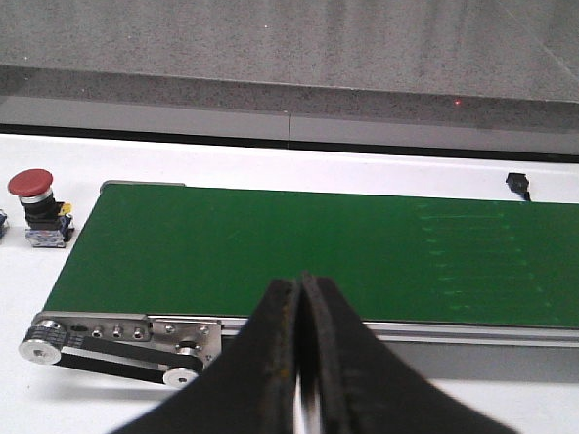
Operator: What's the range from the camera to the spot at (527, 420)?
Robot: ~37.8 centimetres
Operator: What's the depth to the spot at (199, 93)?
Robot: ~59.6 centimetres
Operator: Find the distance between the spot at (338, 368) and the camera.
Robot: ~7.4 centimetres
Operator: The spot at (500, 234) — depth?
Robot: ~43.4 centimetres
